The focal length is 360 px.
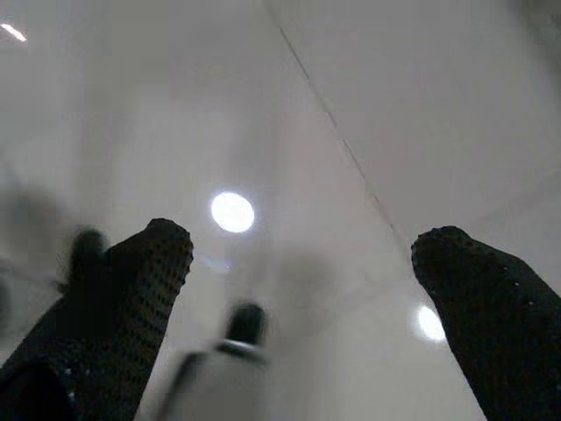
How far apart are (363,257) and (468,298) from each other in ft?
1.806

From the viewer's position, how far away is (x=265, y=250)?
23.78 inches

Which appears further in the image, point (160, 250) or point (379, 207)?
point (379, 207)

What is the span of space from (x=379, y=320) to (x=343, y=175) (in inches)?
10.16

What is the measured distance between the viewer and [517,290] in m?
0.068

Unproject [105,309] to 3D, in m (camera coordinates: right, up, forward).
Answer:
(-0.032, -0.019, 0.066)

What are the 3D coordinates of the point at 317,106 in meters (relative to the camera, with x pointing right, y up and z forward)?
(0.068, 0.180, 0.620)

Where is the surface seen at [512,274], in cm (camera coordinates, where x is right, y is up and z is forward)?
(4.7, -1.3, 7.1)

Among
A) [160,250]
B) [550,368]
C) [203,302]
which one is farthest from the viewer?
[203,302]

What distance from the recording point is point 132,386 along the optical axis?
0.231 feet

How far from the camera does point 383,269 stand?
2.023ft

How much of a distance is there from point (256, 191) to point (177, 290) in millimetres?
514

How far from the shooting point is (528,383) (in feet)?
0.207

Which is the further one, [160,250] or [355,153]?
[355,153]

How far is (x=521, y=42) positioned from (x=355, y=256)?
2.153 ft

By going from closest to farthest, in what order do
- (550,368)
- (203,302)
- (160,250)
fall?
(550,368)
(160,250)
(203,302)

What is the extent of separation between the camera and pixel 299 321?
0.603 m

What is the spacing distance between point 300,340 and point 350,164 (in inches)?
12.39

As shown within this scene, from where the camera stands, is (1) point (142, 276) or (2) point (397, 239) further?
(2) point (397, 239)

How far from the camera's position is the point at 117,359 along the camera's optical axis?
0.066 meters

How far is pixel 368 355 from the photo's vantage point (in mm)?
608

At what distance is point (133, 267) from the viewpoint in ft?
0.249
